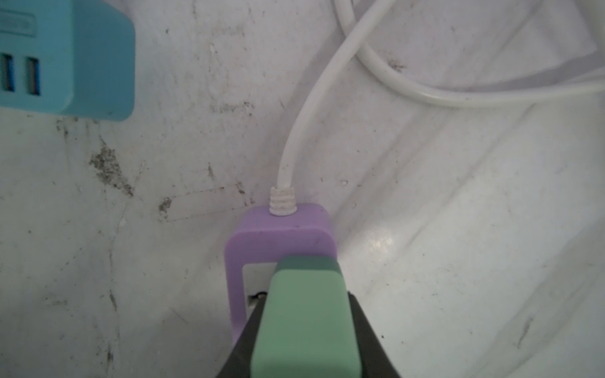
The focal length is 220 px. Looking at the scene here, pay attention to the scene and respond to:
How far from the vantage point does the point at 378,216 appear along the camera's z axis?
0.413ft

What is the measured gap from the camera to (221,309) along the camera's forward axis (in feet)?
0.451

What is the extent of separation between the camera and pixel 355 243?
0.129 metres

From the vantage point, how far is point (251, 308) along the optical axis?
10.3 centimetres

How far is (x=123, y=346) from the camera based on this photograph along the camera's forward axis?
0.142 m

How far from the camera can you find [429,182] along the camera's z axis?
122 mm

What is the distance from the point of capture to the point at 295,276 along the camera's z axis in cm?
8.4

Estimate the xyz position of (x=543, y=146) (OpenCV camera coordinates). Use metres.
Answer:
(0.129, -0.021, 0.118)

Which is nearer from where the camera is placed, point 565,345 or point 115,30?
point 115,30

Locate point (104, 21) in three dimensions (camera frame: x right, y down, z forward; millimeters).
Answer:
(-83, -66, 92)

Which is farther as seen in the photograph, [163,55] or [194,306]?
[194,306]

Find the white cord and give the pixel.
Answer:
(292, 150)

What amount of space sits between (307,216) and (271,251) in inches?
0.86

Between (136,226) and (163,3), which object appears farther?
(136,226)

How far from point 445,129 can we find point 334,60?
68 mm

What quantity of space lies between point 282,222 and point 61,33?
0.349 ft

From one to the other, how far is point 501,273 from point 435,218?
53 mm

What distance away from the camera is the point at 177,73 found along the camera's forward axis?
4.39 inches
